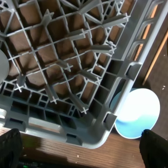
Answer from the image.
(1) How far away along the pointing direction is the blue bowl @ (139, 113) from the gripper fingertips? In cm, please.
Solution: 23.8 cm
